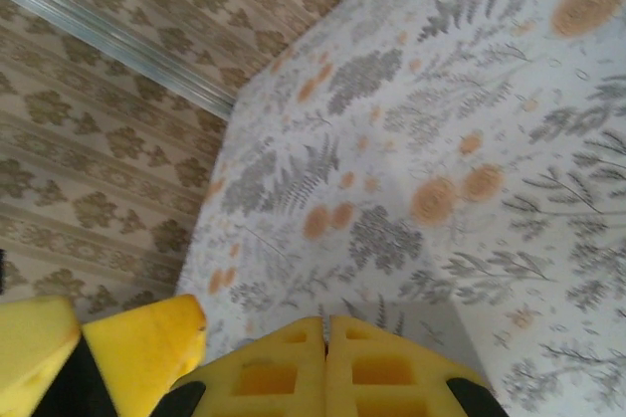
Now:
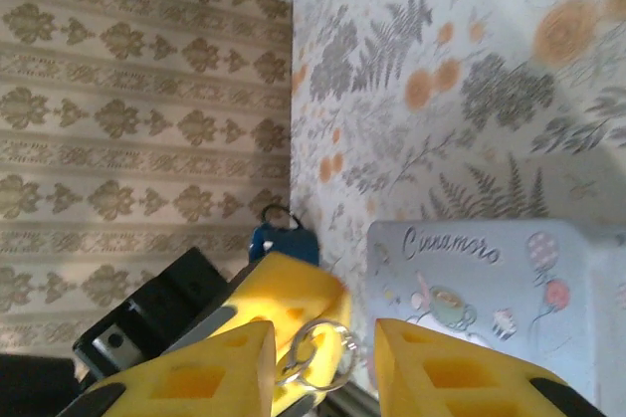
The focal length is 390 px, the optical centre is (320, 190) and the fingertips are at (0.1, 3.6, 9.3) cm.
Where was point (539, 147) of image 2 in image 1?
[405, 293]
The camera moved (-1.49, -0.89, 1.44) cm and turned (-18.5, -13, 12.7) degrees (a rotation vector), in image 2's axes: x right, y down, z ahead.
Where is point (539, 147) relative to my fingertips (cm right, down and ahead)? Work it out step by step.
Match in image 1: (405, 293)
Lens distortion: small, but the parallax is too slight for a reliable depth
Depth by eye ≈ 26.1 cm
Right of the camera ≈ 14.9 cm
Down from the camera ≈ -2.9 cm
From the fingertips = (right, down, depth) − fingertips = (14.9, -2.9, 26.1) − (0.1, 3.6, 9.3) = (14.8, -6.5, 16.8) cm
Between the fingers? no
